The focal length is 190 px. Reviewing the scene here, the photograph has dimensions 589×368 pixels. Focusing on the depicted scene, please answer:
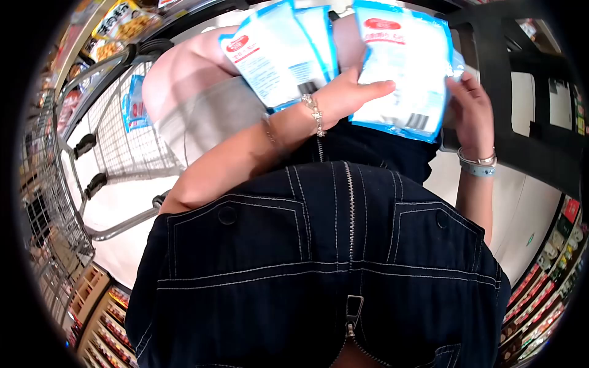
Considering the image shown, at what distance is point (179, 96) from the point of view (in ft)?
0.70

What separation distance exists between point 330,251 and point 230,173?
0.14m

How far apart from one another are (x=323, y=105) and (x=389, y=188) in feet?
0.37

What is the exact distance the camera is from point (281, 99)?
30.6 cm

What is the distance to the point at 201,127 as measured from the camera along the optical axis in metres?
0.25

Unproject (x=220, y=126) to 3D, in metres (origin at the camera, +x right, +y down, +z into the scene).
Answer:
(-0.134, -0.088, 0.265)

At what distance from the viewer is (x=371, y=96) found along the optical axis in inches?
7.48

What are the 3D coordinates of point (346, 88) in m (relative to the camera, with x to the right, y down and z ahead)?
(0.045, -0.105, 0.190)

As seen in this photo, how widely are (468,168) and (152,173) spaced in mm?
867

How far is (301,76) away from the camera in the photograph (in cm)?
26.1

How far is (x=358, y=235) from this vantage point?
0.12 metres

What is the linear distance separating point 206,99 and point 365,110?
22.8cm

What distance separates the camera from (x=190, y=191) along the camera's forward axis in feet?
0.64

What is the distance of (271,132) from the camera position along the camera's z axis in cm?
19.7

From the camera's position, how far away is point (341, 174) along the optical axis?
140 millimetres

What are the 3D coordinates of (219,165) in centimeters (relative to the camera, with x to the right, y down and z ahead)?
(-9.5, -1.9, 19.2)

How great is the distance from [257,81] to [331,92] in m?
0.15
